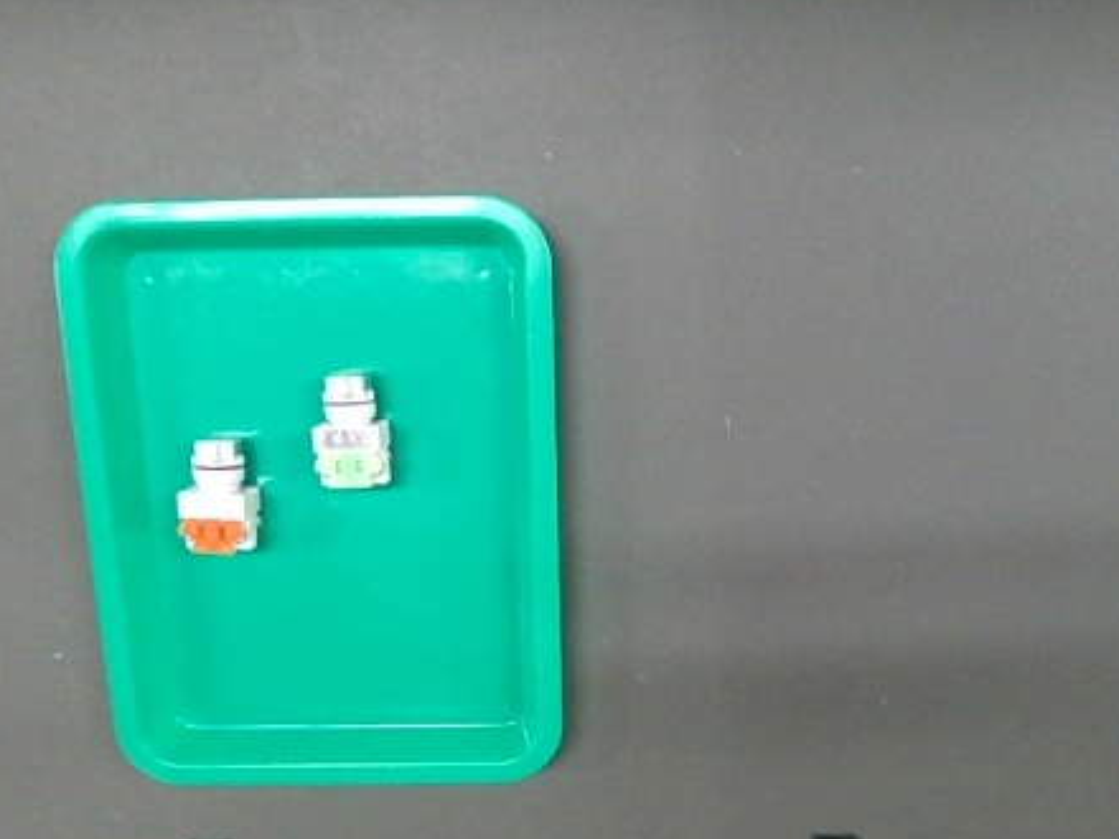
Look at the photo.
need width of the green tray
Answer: 26.4 centimetres.
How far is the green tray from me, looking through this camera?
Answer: 59.4 centimetres.
